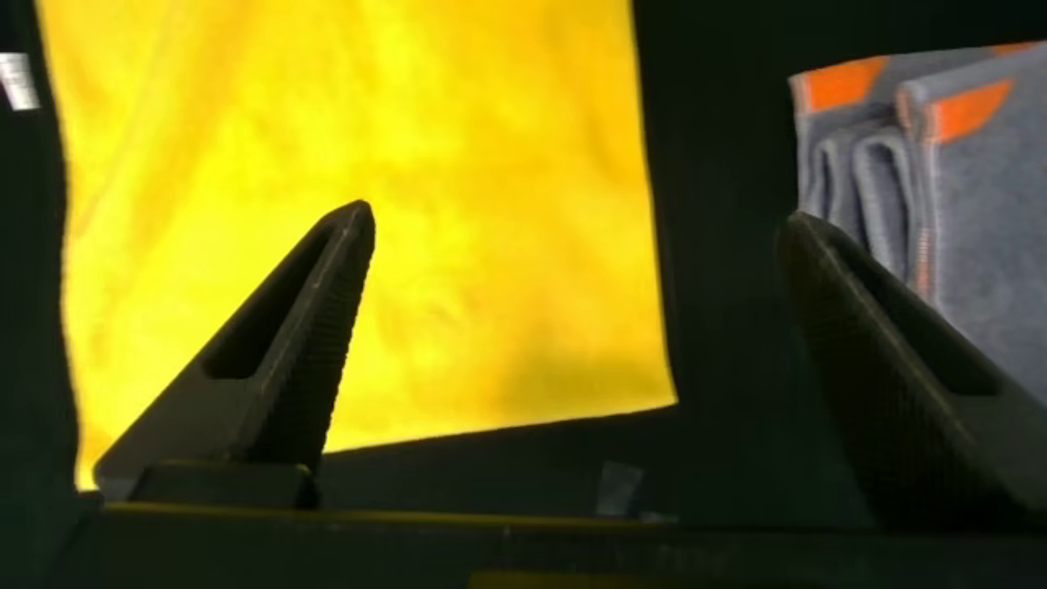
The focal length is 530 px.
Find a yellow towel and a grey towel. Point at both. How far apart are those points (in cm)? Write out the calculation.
Yellow towel: at (362, 180), depth ≈ 25.3 cm
Grey towel: at (941, 180), depth ≈ 26.6 cm
Offset in the image plane ≈ 29.0 cm
Depth offset = 26.6 − 25.3 = 1.3 cm
Straight-line distance = √(offset in the image plane² + depth offset²) = √(29.0² + 1.3²) = 29.0 cm
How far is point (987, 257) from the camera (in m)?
0.271
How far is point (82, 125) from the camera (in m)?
0.242
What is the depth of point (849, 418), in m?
0.098
